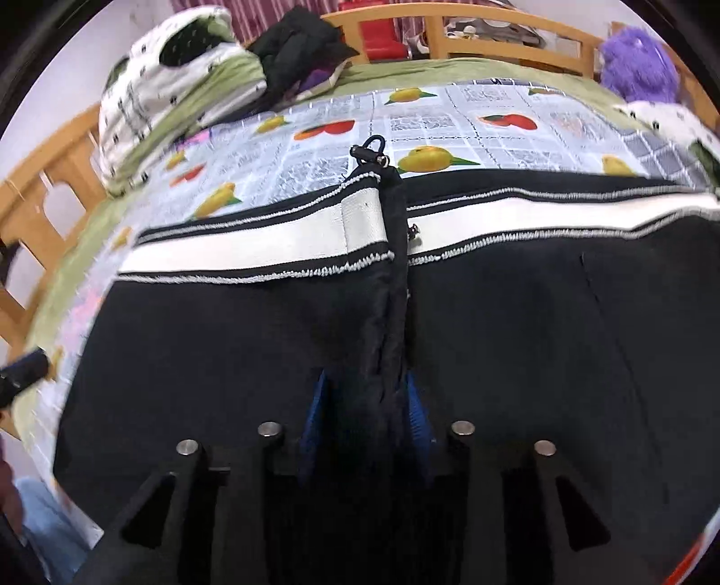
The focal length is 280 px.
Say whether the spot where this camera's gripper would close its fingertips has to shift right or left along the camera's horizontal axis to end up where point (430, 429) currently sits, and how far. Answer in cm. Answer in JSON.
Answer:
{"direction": "right", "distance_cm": 1.8}

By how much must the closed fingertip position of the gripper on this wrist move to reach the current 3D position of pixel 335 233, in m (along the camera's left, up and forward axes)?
(0.016, 0.073, 0.006)

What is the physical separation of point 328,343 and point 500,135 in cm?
30.4

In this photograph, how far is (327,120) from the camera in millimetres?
346

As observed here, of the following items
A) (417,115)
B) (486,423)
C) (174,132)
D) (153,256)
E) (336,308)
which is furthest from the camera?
(174,132)

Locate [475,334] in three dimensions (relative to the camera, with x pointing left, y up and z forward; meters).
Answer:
(-0.050, -0.012, 0.118)

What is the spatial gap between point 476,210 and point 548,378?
111 mm

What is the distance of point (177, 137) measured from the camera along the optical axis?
0.47 m

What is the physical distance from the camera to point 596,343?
3.81 inches

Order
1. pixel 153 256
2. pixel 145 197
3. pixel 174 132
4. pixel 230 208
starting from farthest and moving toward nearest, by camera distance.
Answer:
pixel 174 132 → pixel 145 197 → pixel 230 208 → pixel 153 256

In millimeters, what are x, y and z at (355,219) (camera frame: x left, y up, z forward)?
(5, 40, 123)

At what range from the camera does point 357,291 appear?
120 millimetres

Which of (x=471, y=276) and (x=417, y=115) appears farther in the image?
(x=417, y=115)

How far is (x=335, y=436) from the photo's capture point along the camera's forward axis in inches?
3.87

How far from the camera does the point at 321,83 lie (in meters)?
0.50

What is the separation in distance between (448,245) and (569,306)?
75 mm

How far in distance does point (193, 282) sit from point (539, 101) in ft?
1.68

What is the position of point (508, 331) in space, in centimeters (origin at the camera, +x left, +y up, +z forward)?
(-6.5, -1.2, 11.4)

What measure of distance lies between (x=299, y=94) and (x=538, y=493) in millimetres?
750

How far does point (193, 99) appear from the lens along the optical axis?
411mm

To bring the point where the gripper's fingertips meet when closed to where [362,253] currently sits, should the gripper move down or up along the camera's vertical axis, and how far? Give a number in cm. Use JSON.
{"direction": "up", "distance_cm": 6.0}

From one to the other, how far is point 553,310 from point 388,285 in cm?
8.3

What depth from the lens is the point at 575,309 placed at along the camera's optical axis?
0.11 m

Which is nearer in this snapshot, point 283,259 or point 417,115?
point 283,259

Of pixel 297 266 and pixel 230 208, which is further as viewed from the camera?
pixel 230 208

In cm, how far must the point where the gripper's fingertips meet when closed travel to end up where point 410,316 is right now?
3.8

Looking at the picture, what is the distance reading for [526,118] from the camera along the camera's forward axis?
268mm
